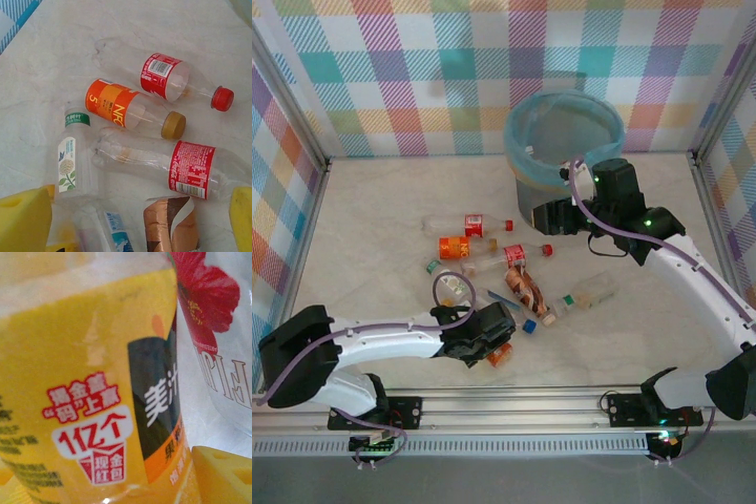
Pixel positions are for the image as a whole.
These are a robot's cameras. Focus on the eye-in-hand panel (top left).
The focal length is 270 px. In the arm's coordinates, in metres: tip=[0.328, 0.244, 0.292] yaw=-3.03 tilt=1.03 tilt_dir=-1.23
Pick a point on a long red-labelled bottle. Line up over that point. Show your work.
Long red-labelled bottle: at (194, 169)
Where the gripper would land: (224, 240)
Error right in the image ~ -0.016 m
Error up in the image ~ 0.070 m
Image right, in the arm's axes = (cos(yaw), sin(yaw)) = (cos(-3.03), sin(-3.03)) = (-0.994, -0.111)
Image up, in the arm's axes = (-sin(yaw), cos(yaw)) = (0.111, -0.994)
Move = error right * image right + error up * image up = -0.016 * (-0.994, -0.111) + 0.070 * (0.111, -0.994) = (0.024, -0.068) m
New position = tip + move = (0.328, 0.244) + (0.024, -0.068) = (0.352, 0.176) m
Distance to move = sqrt(0.024**2 + (-0.068)**2) = 0.072 m
Lined up before the move (within 0.02 m)? 0.072 >= 0.02, so no
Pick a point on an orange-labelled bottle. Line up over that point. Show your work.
Orange-labelled bottle: at (124, 105)
Where the gripper would land: (224, 240)
Error right in the image ~ -0.103 m
Error up in the image ~ 0.169 m
Image right, in the arm's axes = (cos(yaw), sin(yaw)) = (cos(-3.03), sin(-3.03)) = (-0.994, -0.111)
Image up, in the arm's axes = (-sin(yaw), cos(yaw)) = (0.111, -0.994)
Move = error right * image right + error up * image up = -0.103 * (-0.994, -0.111) + 0.169 * (0.111, -0.994) = (0.121, -0.157) m
New position = tip + move = (0.328, 0.244) + (0.121, -0.157) = (0.449, 0.087) m
Distance to move = sqrt(0.121**2 + (-0.157)**2) = 0.198 m
Lined up before the move (within 0.02 m)? 0.198 >= 0.02, so no
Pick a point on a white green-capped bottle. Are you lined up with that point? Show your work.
White green-capped bottle: at (70, 157)
Where the gripper would land: (224, 240)
Error right in the image ~ -0.187 m
Error up in the image ~ 0.104 m
Image right, in the arm's axes = (cos(yaw), sin(yaw)) = (cos(-3.03), sin(-3.03)) = (-0.994, -0.111)
Image up, in the arm's axes = (-sin(yaw), cos(yaw)) = (0.111, -0.994)
Move = error right * image right + error up * image up = -0.187 * (-0.994, -0.111) + 0.104 * (0.111, -0.994) = (0.197, -0.083) m
New position = tip + move = (0.328, 0.244) + (0.197, -0.083) = (0.525, 0.161) m
Distance to move = sqrt(0.197**2 + (-0.083)**2) = 0.214 m
Lined up (within 0.02 m)? 0.214 >= 0.02, so no
